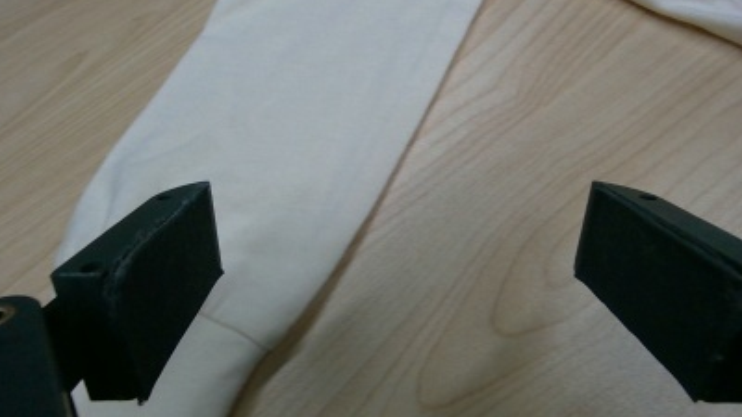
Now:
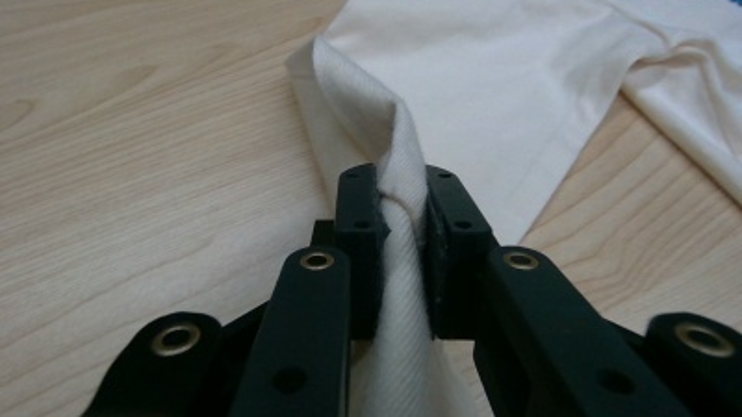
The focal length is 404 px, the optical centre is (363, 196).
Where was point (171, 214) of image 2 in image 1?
[118, 159]
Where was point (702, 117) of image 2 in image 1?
out of view
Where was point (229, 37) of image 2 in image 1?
[144, 9]
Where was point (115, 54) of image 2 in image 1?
[52, 52]
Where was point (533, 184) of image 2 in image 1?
[430, 44]
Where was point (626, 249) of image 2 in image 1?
[525, 74]
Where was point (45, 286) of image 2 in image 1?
[29, 239]
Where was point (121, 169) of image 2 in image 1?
[73, 138]
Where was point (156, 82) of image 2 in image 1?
[90, 63]
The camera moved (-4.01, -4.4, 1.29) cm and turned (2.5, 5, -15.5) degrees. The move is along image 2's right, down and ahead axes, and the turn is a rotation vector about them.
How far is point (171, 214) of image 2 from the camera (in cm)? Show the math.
Same point in image 1: (118, 159)
Lens distortion: small
With the camera's turn undone = (118, 159) rotated by (-2.5, -5, 15.5) degrees = (87, 103)
Shift in y = 103 - 214 = -111 px
Pixels from centre = 103 - 196 = -93 px
Depth = (focal length * move down - pixels from centre * move ahead) / shift = (404 * (-4.4) - (-93) * 1.29) / (-111) = (-1777.6 - (-119.97)) / (-111) = -1657.63 / (-111) = 14.9 cm
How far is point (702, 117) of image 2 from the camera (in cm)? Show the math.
Same point in image 1: out of view, so can't triangulate
Depth by eye ~ 18.4 cm
